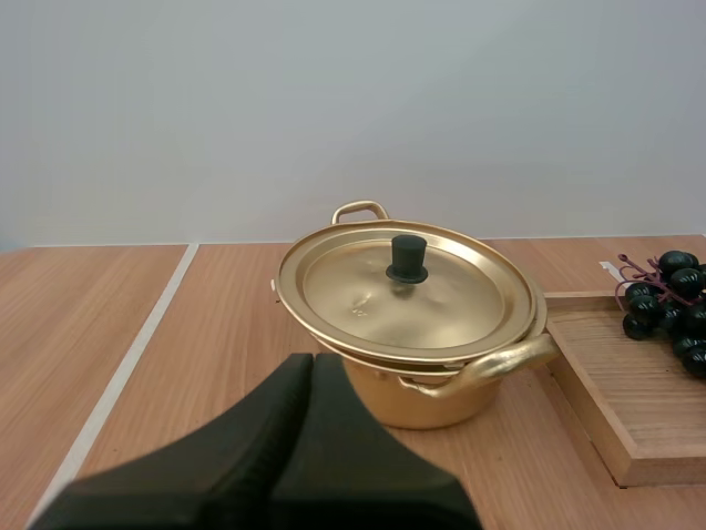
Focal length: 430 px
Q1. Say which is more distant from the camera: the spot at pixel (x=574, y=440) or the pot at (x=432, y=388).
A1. spot at pixel (x=574, y=440)

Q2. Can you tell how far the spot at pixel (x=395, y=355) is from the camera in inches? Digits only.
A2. 8.7

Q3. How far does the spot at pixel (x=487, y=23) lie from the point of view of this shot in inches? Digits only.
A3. 15.2

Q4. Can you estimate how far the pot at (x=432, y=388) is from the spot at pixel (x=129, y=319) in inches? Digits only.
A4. 10.8

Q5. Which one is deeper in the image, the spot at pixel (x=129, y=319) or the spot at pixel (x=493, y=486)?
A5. spot at pixel (x=129, y=319)

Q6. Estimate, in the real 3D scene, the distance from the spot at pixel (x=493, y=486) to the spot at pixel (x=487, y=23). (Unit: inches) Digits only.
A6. 14.8

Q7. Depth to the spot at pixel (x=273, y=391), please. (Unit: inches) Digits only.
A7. 3.7

